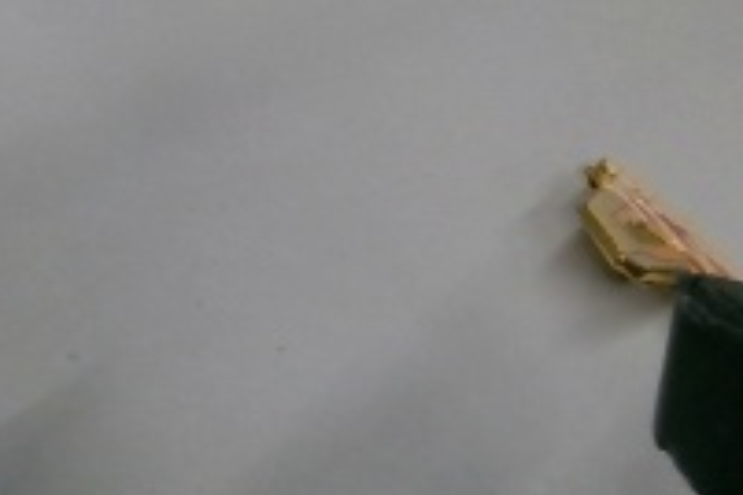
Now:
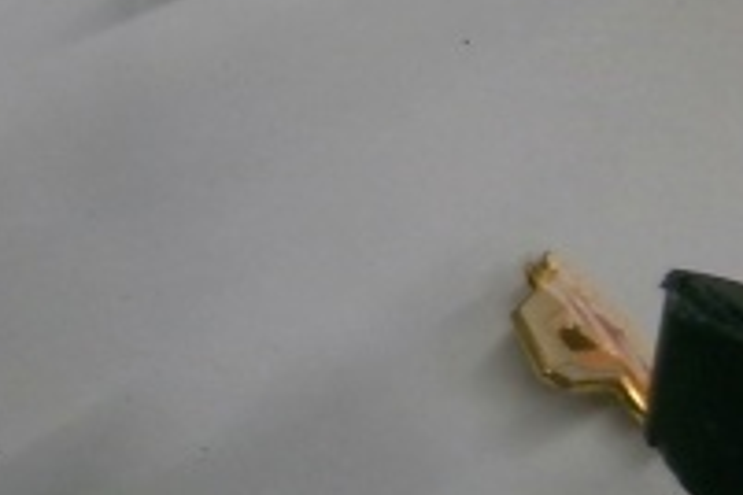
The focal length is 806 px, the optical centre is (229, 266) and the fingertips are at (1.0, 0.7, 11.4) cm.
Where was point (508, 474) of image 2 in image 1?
[585, 362]
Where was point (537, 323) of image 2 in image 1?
[604, 216]
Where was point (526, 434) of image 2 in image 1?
[599, 324]
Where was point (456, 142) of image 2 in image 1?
[504, 60]
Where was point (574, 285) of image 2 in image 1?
[633, 187]
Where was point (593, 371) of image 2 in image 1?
[663, 260]
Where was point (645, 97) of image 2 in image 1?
[685, 18]
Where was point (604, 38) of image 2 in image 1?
out of view
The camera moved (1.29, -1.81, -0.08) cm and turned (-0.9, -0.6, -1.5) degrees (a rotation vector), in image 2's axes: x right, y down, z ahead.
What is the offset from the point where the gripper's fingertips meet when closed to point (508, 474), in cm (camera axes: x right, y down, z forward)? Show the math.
In image 1: (585, 362)
Lens distortion: small
Corrected for the turn = (585, 362) rotated by (0.9, 0.6, 1.5) degrees = (592, 359)
Disparity in y = 359 - 474 = -115 px
Pixels from centre = 359 - 266 = 93 px
Depth = (focal length * move down - pixels from centre * move ahead) / disparity = (806 * (-1.81) - 93 * (-0.08)) / (-115) = (-1458.86 - (-7.44)) / (-115) = -1451.42 / (-115) = 12.6 cm
Right of the camera = (x - centre x) * depth / focal length = (508 - 229) * 12.6 / 806 = 4.4 cm
Down from the camera = (y - centre y) * depth / focal length = (474 - 266) * 12.6 / 806 = 3.3 cm
From the fingertips = (right, down, depth) - fingertips = (4.4, 3.3, 12.6) - (1.0, 0.7, 11.4) = (3.4, 2.6, 1.2) cm
Would closing now pinch that exact spot? no
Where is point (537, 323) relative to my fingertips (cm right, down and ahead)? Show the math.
In image 1: (604, 216)
Lens distortion: small
Corrected for the turn = (604, 216) rotated by (0.9, 0.6, 1.5) degrees = (616, 213)
Disparity in y = 213 - 323 = -110 px
Pixels from centre = 213 - 266 = -53 px
Depth = (focal length * move down - pixels from centre * move ahead) / disparity = (806 * (-1.81) - (-53) * (-0.08)) / (-110) = (-1458.86 - 4.24) / (-110) = -1463.1 / (-110) = 13.3 cm
Right of the camera = (x - centre x) * depth / focal length = (537 - 229) * 13.3 / 806 = 5.1 cm
Down from the camera = (y - centre y) * depth / focal length = (323 - 266) * 13.3 / 806 = 0.9 cm
From the fingertips = (right, down, depth) - fingertips = (5.1, 0.9, 13.3) - (1.0, 0.7, 11.4) = (4.1, 0.2, 1.9) cm
Would closing now pinch that exact spot? no
